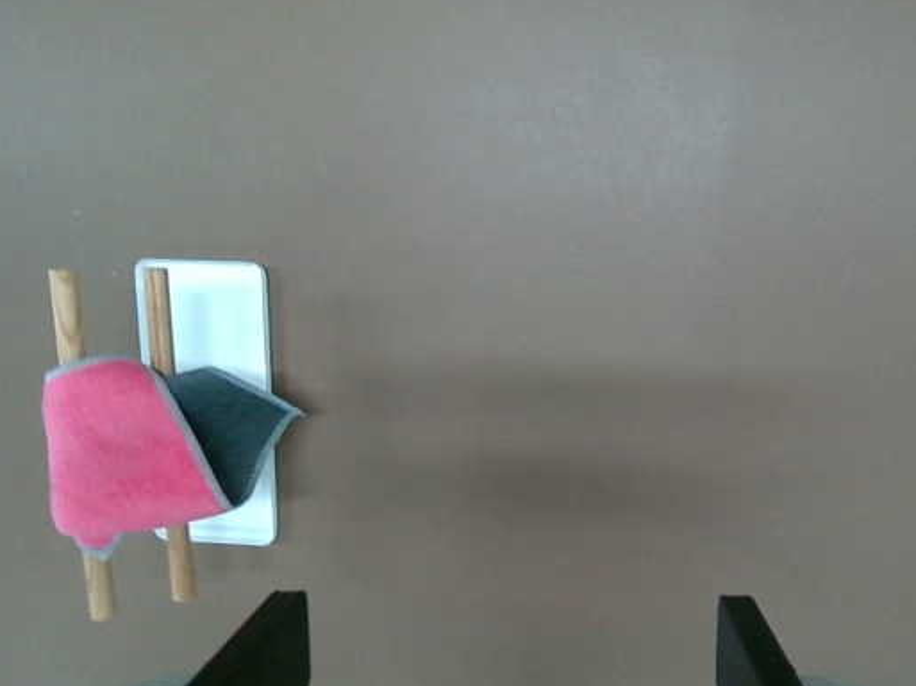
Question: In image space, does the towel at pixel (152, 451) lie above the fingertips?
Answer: Yes.

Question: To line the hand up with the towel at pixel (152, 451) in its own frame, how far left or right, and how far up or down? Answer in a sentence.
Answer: Shift 261 millimetres left and 35 millimetres down.

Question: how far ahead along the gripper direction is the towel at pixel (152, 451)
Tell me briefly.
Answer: 290 millimetres in the pointing direction.

